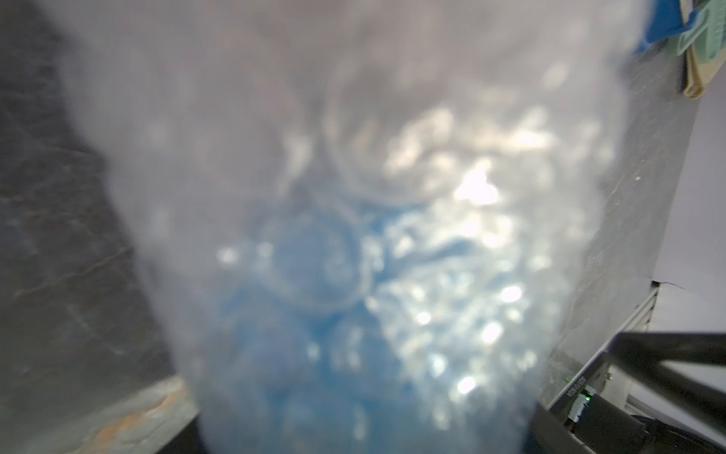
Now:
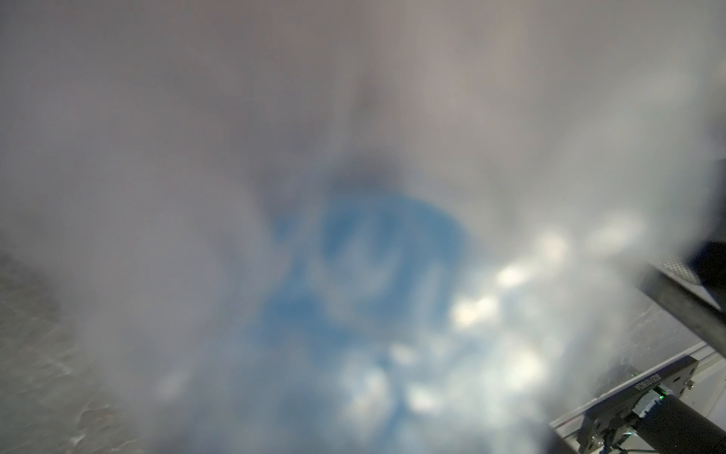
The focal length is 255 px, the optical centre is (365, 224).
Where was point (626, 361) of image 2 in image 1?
[556, 377]
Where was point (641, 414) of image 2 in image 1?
[575, 419]
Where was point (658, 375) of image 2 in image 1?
[583, 377]
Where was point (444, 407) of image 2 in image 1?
moved
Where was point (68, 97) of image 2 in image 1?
out of view
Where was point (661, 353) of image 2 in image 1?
[583, 359]
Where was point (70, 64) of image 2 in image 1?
out of view
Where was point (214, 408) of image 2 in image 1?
out of view
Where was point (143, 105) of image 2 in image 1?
out of view
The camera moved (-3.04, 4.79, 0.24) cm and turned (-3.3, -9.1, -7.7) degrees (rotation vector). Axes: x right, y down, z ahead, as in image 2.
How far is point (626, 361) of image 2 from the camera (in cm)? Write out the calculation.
Match in image 1: (556, 377)
Lens distortion: small, but non-square pixels can throw off triangulation
Depth by eye ≈ 26.9 cm
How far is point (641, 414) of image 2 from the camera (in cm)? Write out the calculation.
Match in image 1: (575, 419)
Lens distortion: small, but non-square pixels can throw off triangulation
Depth by eye ≈ 29.5 cm
